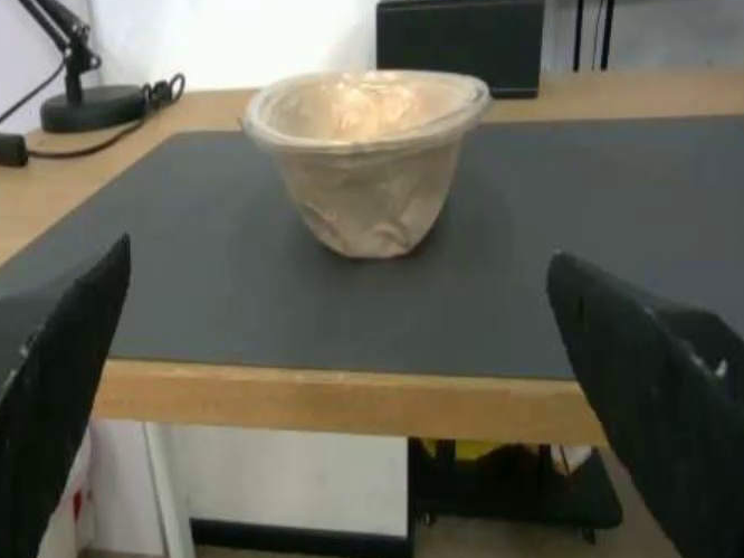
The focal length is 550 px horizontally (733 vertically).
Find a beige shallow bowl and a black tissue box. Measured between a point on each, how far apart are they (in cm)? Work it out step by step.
Beige shallow bowl: pixel (364, 144), depth ≈ 26.1 cm
Black tissue box: pixel (484, 36), depth ≈ 65.4 cm
Difference in the image plane ≈ 25.7 cm
Depth difference = 65.4 - 26.1 = 39.3 cm
Straight-line distance = √(difference in the image plane² + depth difference²) = √(25.7² + 39.3²) = 47.0 cm
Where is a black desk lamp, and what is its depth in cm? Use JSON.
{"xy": [78, 111], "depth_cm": 70.4}
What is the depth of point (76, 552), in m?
1.14
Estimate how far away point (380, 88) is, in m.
0.43
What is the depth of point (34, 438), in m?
0.09
